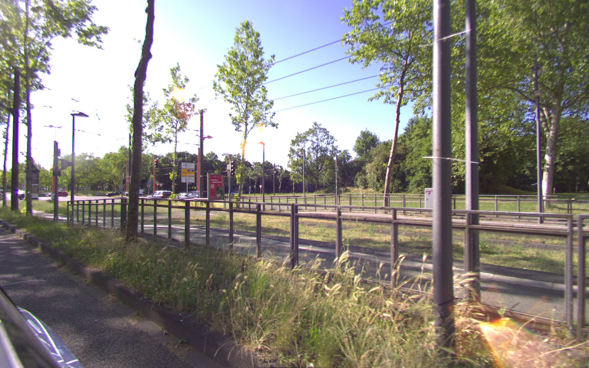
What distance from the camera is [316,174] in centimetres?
4831

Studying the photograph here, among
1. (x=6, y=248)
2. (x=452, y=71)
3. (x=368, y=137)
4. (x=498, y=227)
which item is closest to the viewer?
(x=452, y=71)

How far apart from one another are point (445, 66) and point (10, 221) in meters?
18.2

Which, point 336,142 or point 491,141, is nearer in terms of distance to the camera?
point 491,141

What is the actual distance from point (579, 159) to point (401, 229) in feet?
183

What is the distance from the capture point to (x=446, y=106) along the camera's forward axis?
86.7 inches

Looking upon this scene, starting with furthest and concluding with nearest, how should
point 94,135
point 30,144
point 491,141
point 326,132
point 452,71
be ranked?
point 326,132 → point 491,141 → point 94,135 → point 30,144 → point 452,71

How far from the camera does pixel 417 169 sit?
1442 inches

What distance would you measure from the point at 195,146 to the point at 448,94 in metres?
26.0

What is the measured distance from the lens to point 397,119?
14846 mm

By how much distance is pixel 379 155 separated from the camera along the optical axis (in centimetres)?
3909

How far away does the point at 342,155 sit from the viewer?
46.7m

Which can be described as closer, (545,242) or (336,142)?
(545,242)

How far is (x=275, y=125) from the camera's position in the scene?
80.9 feet

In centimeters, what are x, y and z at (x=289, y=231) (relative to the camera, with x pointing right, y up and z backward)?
(-1, -165, -1062)

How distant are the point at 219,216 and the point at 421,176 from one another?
25771mm

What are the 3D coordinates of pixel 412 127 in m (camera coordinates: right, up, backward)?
(19.72, 8.70, -49.29)

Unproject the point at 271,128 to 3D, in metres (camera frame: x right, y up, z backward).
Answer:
(-1.42, 4.19, -24.07)

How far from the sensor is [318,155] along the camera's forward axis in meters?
48.1

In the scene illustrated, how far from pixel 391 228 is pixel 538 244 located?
4.33 metres

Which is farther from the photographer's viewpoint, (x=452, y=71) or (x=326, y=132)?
(x=326, y=132)

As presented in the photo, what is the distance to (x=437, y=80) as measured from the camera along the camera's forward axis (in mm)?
2208

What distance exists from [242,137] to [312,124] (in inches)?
1153
